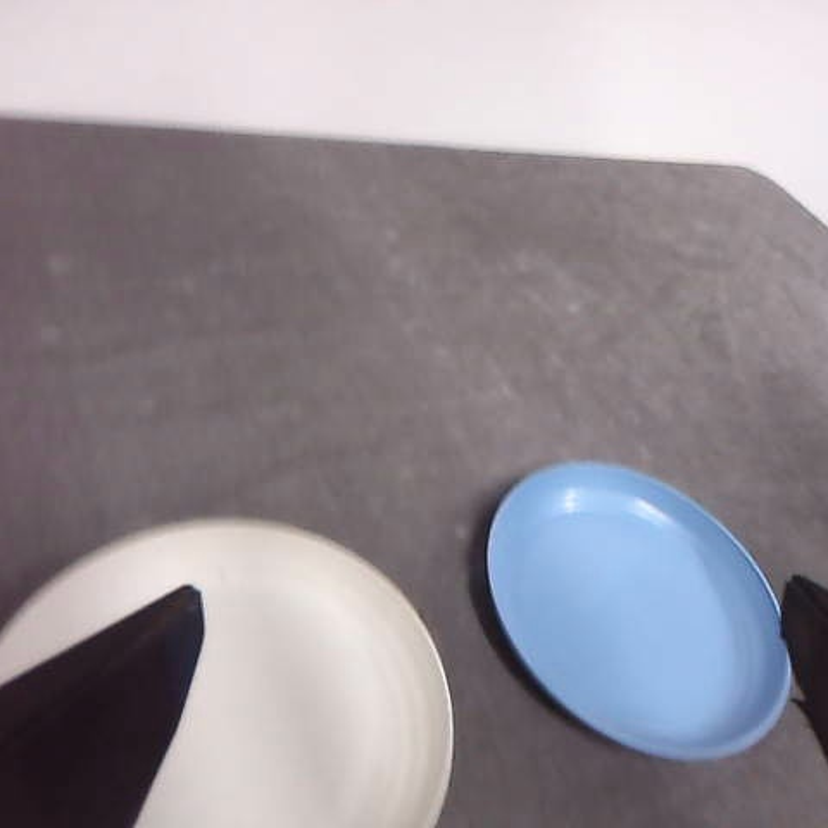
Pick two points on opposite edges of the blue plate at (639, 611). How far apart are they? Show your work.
Physical size: about 20.0 cm
Opposite edges: (508, 494), (769, 729)
Size in the image = sqrt((769 - 508)^2 + (729 - 494)^2) = 351 px
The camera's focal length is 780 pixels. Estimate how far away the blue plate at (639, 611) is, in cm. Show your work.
Distance from the camera = focal length * physical size / size in the image = 780 * 20.0 / 351 = 44.4 cm
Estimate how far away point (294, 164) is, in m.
0.739
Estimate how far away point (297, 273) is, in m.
0.624
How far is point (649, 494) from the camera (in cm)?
54.5
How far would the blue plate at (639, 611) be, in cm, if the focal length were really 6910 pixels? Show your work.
Distance from the camera = focal length * physical size / size in the image = 6910 * 20.0 / 351 = 393.7 cm
